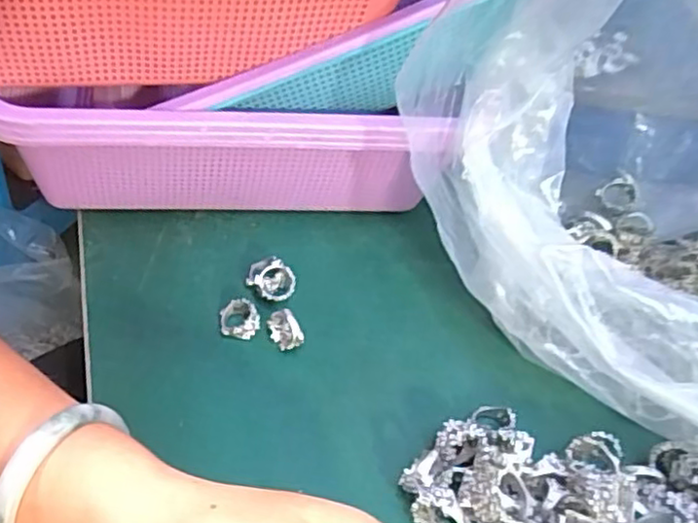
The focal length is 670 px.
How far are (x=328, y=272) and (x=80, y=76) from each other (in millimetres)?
181

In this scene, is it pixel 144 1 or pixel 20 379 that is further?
pixel 144 1

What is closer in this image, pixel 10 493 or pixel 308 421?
pixel 10 493

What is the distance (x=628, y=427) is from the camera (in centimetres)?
37.9

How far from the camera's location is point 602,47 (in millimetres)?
662

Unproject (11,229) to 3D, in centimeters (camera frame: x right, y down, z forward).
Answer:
(-47.0, -4.6, 88.6)

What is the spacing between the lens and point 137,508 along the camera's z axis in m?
0.203

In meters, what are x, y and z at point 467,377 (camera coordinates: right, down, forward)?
(0.064, 0.065, 0.385)

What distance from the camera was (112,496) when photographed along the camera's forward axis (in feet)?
0.677

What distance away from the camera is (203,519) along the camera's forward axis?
19.6cm

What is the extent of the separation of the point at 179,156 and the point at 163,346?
0.343 ft

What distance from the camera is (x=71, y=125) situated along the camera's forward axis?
1.097ft

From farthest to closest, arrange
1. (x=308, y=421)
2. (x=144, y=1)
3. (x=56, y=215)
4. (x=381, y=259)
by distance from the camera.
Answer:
1. (x=56, y=215)
2. (x=381, y=259)
3. (x=308, y=421)
4. (x=144, y=1)

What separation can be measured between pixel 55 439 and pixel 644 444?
30.0cm

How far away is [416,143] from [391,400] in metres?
0.141

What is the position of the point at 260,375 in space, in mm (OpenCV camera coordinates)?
(-48, 62, 356)

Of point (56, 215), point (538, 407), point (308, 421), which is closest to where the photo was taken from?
point (308, 421)

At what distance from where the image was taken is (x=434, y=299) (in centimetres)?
42.6

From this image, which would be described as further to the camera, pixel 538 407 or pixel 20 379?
pixel 538 407

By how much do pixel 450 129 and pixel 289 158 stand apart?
0.294ft

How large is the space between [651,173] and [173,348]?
34.0 centimetres

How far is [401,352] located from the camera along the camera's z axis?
1.282ft

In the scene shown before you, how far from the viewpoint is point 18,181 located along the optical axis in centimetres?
112.2
